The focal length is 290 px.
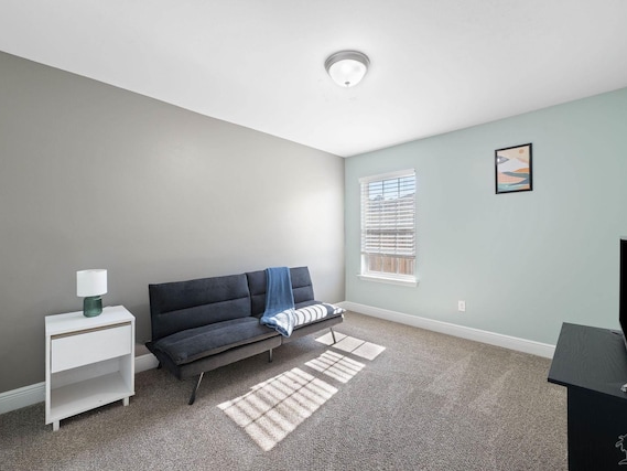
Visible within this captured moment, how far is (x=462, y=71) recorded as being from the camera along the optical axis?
2275mm

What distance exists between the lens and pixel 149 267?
284 centimetres

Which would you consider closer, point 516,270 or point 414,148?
point 516,270

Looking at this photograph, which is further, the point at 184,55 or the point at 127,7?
the point at 184,55

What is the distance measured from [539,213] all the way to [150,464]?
374 cm

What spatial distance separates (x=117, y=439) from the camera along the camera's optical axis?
1.88 metres

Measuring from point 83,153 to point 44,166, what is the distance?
27 centimetres

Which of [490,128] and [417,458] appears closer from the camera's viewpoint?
[417,458]

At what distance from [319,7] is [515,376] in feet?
10.4

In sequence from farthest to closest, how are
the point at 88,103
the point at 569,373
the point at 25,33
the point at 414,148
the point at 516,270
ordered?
the point at 414,148 → the point at 516,270 → the point at 88,103 → the point at 25,33 → the point at 569,373

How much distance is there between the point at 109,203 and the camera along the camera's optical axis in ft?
8.63

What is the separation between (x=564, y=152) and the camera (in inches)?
108

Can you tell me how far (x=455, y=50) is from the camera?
2.02 m

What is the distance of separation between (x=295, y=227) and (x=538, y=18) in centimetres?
309

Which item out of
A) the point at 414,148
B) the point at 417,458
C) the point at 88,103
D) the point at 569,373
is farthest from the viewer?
the point at 414,148

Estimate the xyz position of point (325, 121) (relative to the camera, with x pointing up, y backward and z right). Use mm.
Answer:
(1283, -3326, 144)

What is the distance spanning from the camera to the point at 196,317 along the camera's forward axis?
2.78 m

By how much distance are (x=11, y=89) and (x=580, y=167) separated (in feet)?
15.5

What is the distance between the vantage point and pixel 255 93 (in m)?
2.70

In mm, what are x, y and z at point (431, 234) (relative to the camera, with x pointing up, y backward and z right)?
(16, -3764, 1536)

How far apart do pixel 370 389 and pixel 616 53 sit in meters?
3.08

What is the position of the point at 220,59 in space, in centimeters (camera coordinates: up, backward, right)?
(130, -220, -68)

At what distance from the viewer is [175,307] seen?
270 centimetres
